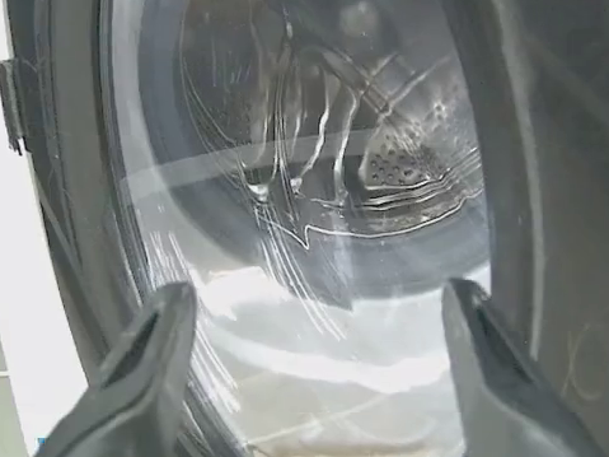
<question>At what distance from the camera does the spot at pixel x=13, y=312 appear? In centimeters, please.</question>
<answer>approx. 53.6 centimeters</answer>
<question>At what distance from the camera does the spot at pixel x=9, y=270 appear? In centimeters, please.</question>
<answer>approx. 51.7 centimeters</answer>
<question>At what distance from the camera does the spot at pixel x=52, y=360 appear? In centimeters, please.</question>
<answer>approx. 55.4 centimeters</answer>
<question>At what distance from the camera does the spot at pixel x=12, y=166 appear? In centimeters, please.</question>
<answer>approx. 47.2 centimeters</answer>
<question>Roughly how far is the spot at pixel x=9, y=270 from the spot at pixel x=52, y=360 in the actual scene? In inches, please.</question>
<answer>approx. 3.7 inches</answer>
